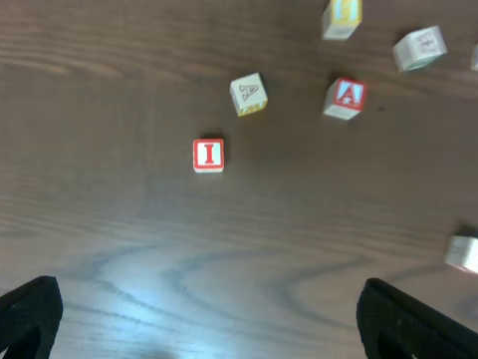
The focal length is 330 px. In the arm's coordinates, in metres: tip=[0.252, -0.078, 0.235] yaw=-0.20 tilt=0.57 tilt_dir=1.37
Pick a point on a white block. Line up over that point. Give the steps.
White block: at (475, 255)
Spot straight below the gripper: (205, 237)
Gap right in the image: about 0.259 m
Gap up in the image: about -0.013 m
Image right, in the arm's axes = (cos(yaw), sin(yaw)) = (cos(-0.20), sin(-0.20)) = (0.980, -0.199)
Image up, in the arm's axes = (-sin(yaw), cos(yaw)) = (0.199, 0.980)
Move = gap right * image right + gap up * image up = 0.259 * (0.980, -0.199) + (-0.013) * (0.199, 0.980) = (0.251, -0.064) m
Goal = tip + move = (0.252, -0.078) + (0.251, -0.064) = (0.503, -0.142) m
Distance to move = sqrt(0.251^2 + (-0.064)^2) = 0.259 m
Lined up to begin with (within 0.02 m)? 0.259 >= 0.02, so no
